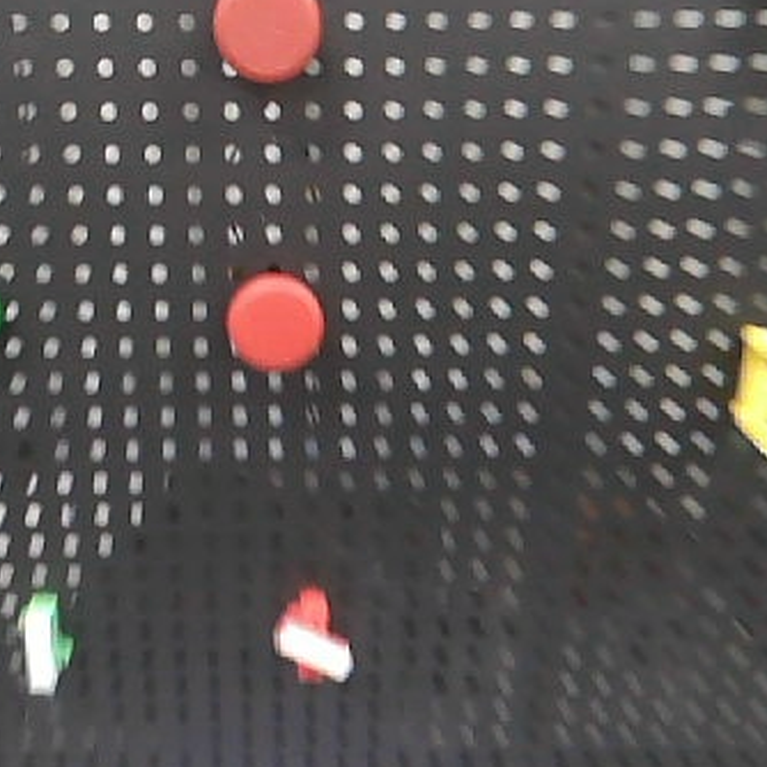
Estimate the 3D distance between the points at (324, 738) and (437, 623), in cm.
8.6
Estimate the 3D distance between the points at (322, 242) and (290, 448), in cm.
9.3
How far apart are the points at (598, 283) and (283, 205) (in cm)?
13.6
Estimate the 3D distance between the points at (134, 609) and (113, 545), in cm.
3.6
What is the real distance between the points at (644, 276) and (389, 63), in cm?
13.9
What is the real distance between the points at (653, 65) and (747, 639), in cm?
27.6
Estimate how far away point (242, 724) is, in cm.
57.3
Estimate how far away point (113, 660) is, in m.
0.556
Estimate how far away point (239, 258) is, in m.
0.470
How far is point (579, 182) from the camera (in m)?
0.459
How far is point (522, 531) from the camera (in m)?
0.525
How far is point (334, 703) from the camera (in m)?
0.569
